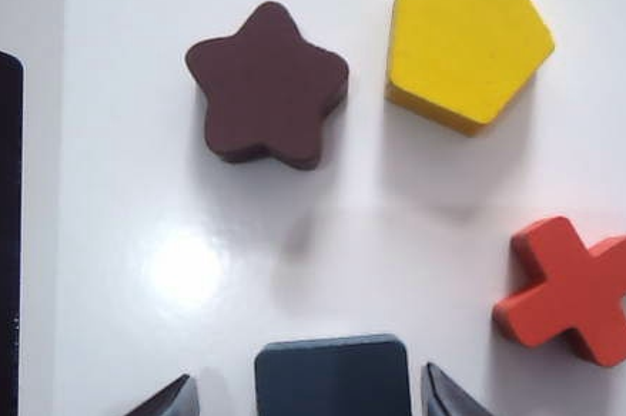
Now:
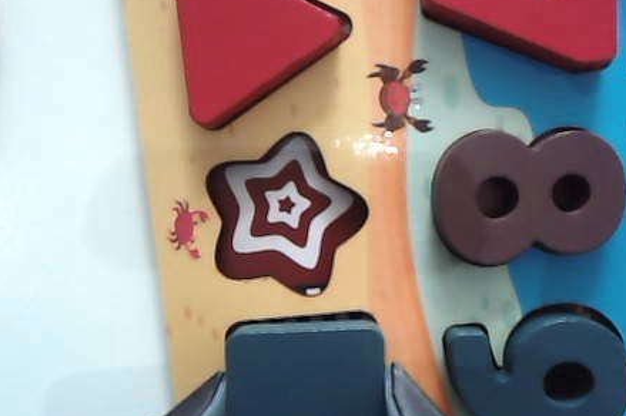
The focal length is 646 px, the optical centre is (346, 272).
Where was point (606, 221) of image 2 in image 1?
out of view
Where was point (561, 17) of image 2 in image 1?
out of view
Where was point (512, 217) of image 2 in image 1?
out of view
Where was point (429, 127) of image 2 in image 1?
out of view
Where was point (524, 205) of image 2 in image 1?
out of view
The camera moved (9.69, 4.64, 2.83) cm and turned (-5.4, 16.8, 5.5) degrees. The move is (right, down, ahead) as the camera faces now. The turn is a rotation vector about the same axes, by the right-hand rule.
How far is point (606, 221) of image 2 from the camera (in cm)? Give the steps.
Same point in image 1: out of view, so can't triangulate
Estimated depth ≈ 13.8 cm
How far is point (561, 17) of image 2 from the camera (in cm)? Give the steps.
Same point in image 1: out of view, so can't triangulate
Estimated depth ≈ 13.4 cm
